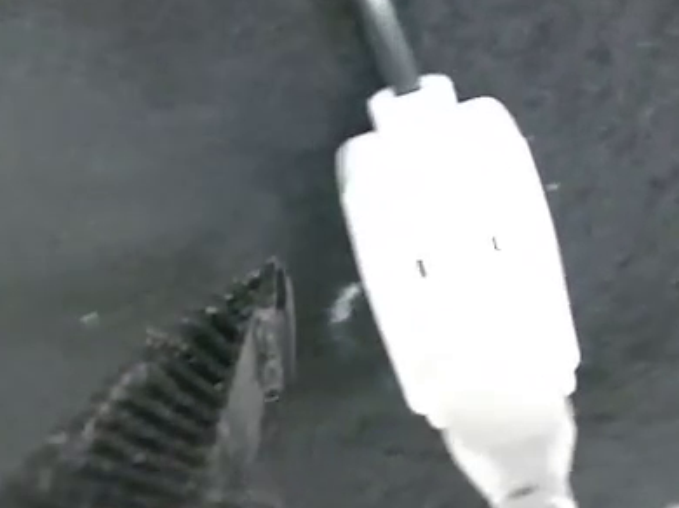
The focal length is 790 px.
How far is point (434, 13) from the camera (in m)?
0.125
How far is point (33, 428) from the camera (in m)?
0.151
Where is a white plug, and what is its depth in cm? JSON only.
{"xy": [462, 279], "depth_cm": 11.8}
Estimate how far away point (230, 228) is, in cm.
13.7
